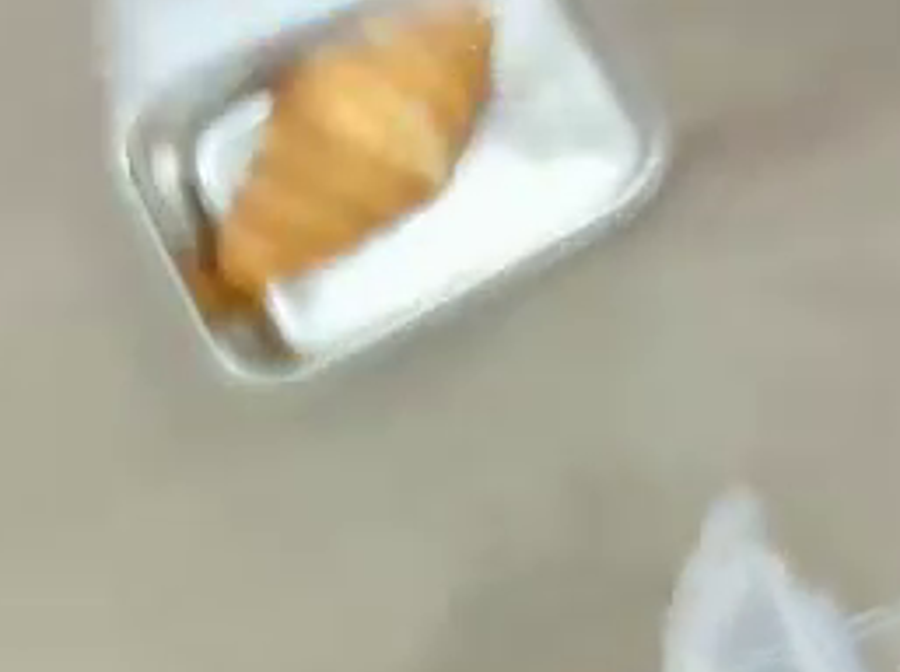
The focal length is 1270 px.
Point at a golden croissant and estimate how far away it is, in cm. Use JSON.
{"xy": [372, 117], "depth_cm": 46.1}
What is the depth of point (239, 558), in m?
0.527
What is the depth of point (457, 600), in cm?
50.5
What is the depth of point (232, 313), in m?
0.513
